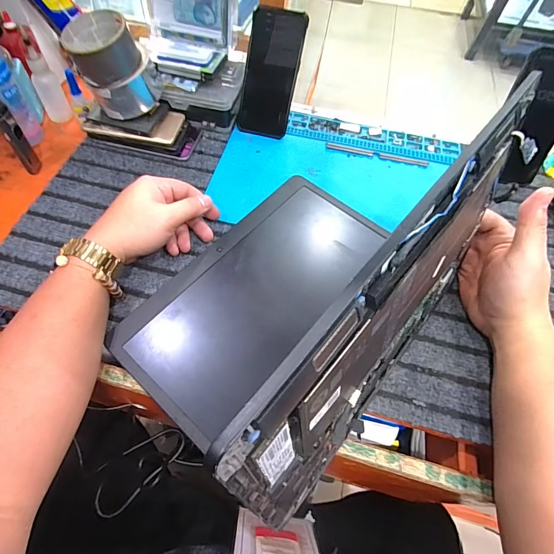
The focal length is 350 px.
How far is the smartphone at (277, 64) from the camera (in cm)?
50.5
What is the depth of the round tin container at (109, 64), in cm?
47.3
